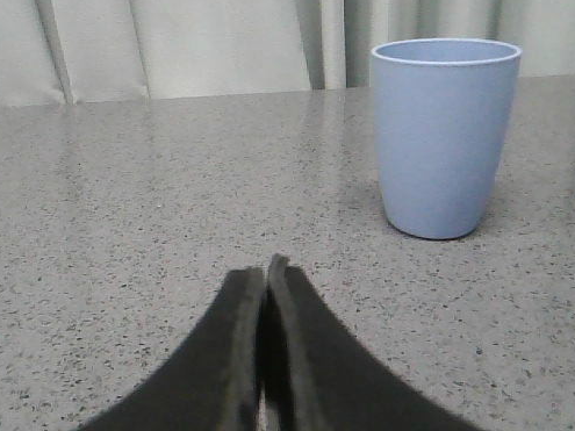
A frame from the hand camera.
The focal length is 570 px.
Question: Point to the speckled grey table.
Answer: <101, 222>

